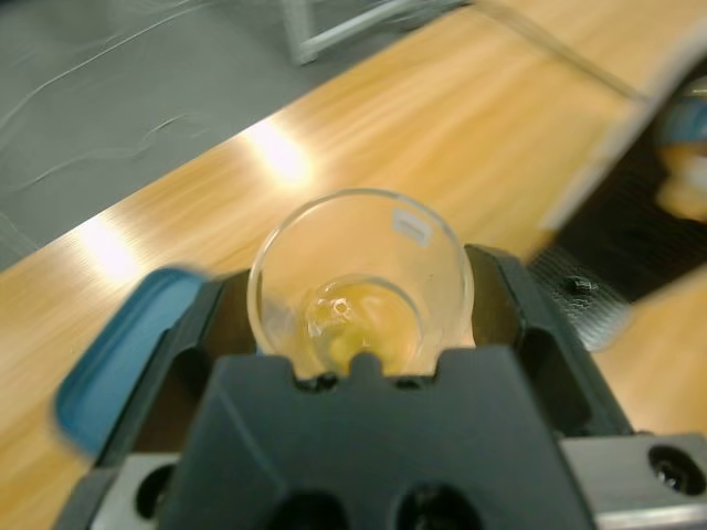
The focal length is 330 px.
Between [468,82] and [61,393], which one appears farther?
[468,82]

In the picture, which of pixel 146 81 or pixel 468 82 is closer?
pixel 468 82

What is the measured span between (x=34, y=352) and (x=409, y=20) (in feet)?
7.110

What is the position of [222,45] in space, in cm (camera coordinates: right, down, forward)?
(-71.5, -124.5, 168.3)

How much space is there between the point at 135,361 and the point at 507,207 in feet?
1.216

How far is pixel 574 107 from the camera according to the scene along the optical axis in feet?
1.275

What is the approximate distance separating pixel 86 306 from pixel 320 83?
158.9cm

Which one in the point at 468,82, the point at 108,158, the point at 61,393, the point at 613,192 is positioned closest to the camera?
the point at 613,192

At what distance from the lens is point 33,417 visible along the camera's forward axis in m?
0.257

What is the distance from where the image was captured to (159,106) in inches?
58.97

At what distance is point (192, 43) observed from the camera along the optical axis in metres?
1.696

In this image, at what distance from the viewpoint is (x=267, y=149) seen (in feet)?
1.217

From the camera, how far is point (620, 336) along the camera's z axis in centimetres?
27.6

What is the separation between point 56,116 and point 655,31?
216.9 cm

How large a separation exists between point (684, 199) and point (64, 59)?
259.3 cm

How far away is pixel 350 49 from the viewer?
165.5 cm

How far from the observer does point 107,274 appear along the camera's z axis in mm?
309

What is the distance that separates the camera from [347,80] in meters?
0.417

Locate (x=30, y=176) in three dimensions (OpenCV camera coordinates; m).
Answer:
(-1.397, -0.466, 1.346)

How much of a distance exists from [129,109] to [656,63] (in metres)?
1.882

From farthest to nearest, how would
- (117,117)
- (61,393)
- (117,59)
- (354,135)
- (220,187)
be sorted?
(117,59) → (117,117) → (354,135) → (220,187) → (61,393)

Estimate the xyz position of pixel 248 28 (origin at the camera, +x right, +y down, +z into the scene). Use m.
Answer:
(-0.607, -1.390, 1.749)

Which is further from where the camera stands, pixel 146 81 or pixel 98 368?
pixel 146 81
